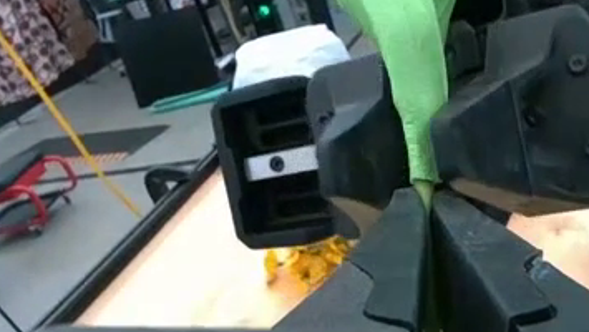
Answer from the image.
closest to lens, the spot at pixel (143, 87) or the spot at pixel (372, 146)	The spot at pixel (372, 146)
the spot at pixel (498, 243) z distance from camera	7.7cm
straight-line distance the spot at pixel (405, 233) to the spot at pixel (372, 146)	4.0cm
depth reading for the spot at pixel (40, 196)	328.5cm
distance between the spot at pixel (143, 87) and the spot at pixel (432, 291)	457.8cm
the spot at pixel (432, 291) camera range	9.7cm
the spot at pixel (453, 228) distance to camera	8.7cm
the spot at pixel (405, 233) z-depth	8.4cm
